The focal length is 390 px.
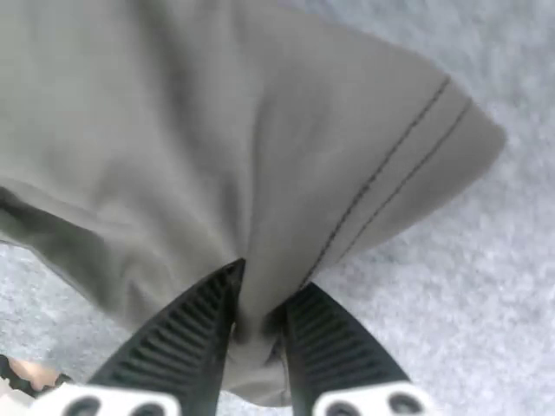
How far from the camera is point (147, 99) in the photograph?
14.1 cm

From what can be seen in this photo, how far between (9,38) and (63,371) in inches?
7.58

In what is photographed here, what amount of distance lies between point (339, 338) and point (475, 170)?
86 mm

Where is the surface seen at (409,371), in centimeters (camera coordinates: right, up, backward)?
(6.7, -8.8, -21.1)

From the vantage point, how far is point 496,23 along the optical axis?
12.9cm

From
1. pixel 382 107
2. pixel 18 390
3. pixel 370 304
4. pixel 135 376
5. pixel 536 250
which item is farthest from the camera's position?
pixel 18 390

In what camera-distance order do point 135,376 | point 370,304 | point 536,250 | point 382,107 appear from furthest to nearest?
point 370,304 > point 536,250 > point 382,107 > point 135,376

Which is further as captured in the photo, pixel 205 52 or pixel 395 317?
pixel 395 317

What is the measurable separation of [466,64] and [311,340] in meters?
0.11

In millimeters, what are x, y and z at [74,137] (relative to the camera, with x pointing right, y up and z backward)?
(-82, 27, -152)

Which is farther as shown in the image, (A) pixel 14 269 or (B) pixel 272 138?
(A) pixel 14 269

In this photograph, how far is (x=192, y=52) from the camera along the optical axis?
0.13 m

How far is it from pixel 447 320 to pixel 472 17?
0.440 ft

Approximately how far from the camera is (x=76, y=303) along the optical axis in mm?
210

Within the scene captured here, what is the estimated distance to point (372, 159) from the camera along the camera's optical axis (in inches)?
5.46

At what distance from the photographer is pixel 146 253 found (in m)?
0.17

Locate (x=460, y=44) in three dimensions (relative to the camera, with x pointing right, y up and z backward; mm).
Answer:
(59, 56, -133)

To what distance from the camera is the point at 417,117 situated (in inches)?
5.27

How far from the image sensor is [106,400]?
0.07 meters

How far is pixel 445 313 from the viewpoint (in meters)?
0.19

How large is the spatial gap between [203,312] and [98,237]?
0.10 meters

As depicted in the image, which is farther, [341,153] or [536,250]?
[536,250]

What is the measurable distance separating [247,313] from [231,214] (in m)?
0.05
